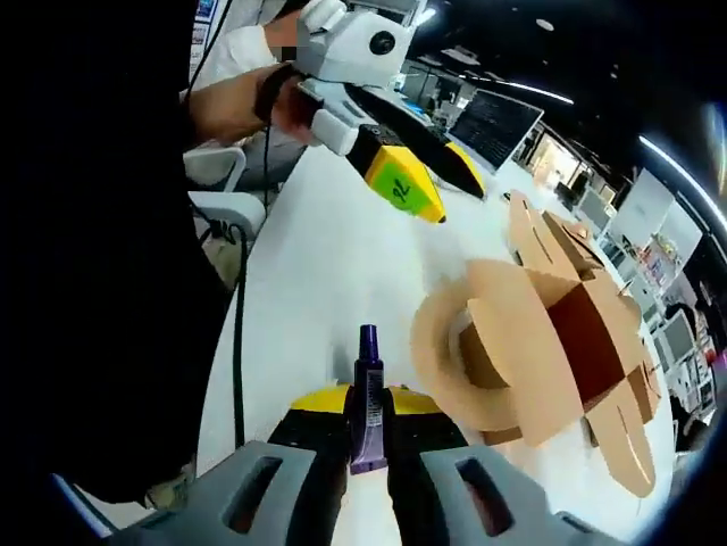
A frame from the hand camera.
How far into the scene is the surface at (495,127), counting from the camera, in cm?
Close to 51.8 cm.

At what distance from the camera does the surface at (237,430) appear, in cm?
It's roughly 9.6 cm from the lens.

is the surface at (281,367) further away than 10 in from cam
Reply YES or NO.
NO

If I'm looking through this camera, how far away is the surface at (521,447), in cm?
I'd estimate 11.9 cm.

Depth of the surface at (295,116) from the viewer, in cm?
It's 16.1 cm away.

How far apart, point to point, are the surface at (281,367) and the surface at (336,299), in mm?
Roughly 66 mm.

